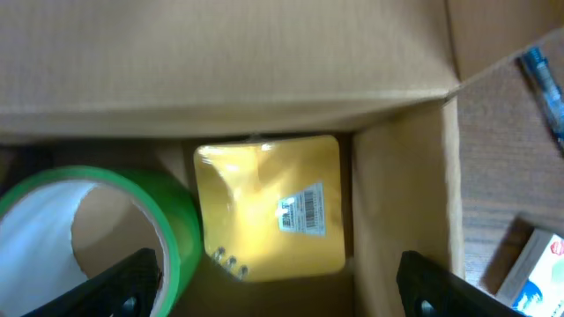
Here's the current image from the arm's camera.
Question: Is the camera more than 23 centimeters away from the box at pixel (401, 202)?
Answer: Nope.

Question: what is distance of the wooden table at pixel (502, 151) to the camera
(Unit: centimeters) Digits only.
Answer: 18.1

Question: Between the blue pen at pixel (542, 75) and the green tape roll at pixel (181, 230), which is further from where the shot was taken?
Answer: blue pen

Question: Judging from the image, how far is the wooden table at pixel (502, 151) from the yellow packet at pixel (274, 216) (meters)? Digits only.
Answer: 0.152

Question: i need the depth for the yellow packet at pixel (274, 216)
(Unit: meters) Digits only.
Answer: 0.156

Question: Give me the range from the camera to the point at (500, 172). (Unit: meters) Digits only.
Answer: 0.181

